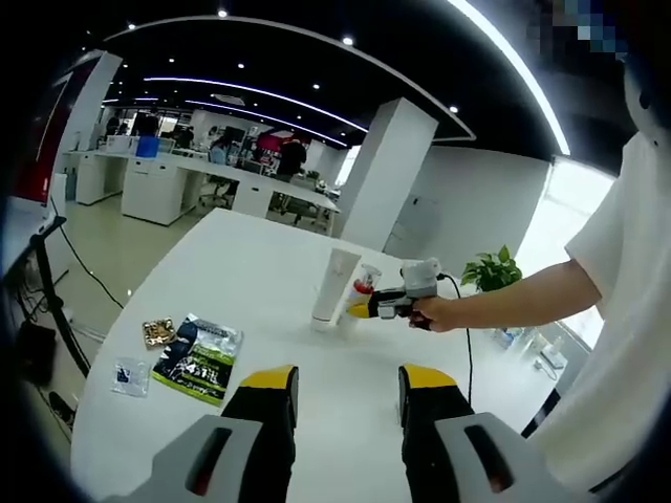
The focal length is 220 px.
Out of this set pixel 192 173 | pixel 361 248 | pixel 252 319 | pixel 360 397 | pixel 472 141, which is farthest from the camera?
pixel 472 141

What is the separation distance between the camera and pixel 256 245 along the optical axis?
72.4 cm

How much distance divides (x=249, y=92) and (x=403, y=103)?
421.4 cm

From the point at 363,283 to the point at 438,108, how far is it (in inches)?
128.25

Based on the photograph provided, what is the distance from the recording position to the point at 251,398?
0.073 meters

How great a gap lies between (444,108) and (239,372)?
324.2 cm

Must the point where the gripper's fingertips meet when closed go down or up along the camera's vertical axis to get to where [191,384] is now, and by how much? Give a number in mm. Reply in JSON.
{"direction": "down", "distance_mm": 114}

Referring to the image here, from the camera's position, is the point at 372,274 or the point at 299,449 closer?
the point at 299,449

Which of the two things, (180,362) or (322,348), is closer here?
(180,362)

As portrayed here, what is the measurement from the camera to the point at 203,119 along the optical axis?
13.726ft

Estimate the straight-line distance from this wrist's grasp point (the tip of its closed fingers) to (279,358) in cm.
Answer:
27.3

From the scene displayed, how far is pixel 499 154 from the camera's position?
2.234 metres

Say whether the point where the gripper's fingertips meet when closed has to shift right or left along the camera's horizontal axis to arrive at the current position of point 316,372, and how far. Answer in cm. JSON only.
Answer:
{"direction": "left", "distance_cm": 4.9}

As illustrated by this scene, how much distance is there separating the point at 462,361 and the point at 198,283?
730mm

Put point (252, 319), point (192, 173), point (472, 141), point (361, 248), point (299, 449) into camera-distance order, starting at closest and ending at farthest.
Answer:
point (299, 449), point (252, 319), point (361, 248), point (192, 173), point (472, 141)

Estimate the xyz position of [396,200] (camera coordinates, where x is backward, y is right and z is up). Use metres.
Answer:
(-2.864, 0.693, 0.880)

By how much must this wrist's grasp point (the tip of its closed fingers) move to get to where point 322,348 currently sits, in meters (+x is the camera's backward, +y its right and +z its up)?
(-0.292, -0.043, -0.113)

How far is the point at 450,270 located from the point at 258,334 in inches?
111.91

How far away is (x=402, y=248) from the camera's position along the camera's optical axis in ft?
11.890

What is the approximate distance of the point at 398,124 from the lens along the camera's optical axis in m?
2.375

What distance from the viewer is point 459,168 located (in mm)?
2853

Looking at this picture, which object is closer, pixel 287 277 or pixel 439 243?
pixel 287 277

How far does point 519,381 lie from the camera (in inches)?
20.37

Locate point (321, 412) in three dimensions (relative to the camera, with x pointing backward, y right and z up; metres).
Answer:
(-0.279, -0.036, -0.220)

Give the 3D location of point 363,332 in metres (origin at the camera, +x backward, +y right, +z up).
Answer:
(-0.518, 0.043, -0.162)

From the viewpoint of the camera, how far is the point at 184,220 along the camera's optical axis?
7.493 ft

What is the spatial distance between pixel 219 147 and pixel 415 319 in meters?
3.574
